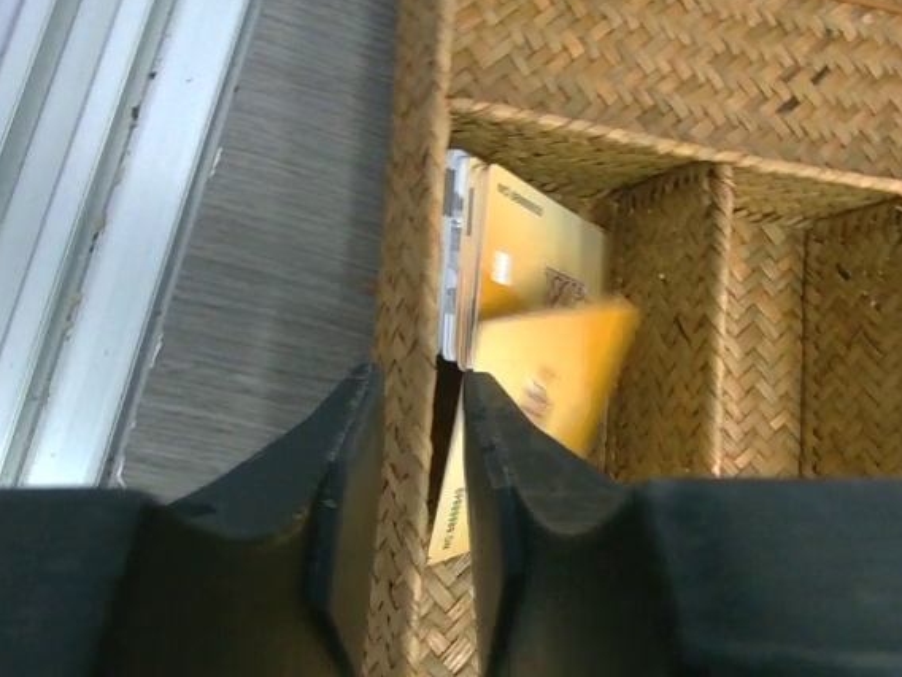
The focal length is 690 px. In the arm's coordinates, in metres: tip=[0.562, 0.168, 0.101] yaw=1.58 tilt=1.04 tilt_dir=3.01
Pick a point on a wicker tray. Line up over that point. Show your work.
Wicker tray: pixel (799, 89)
Spot straight below the gripper: (400, 383)
Error right in the picture ≈ 0.173 m
Error up in the picture ≈ 0.119 m
Picture right, in the arm's axes = (cos(yaw), sin(yaw)) = (cos(1.58), sin(1.58)) = (-0.009, 1.000)
Picture up, in the arm's axes = (-sin(yaw), cos(yaw)) = (-1.000, -0.009)
Move = error right * picture right + error up * picture up = 0.173 * (-0.009, 1.000) + 0.119 * (-1.000, -0.009) = (-0.121, 0.172) m
New position = tip + move = (0.562, 0.168) + (-0.121, 0.172) = (0.441, 0.340) m
Length of the move = sqrt((-0.121)^2 + 0.172^2) = 0.210 m
Lined up already (within 0.02 m)? 0.210 >= 0.02, so no
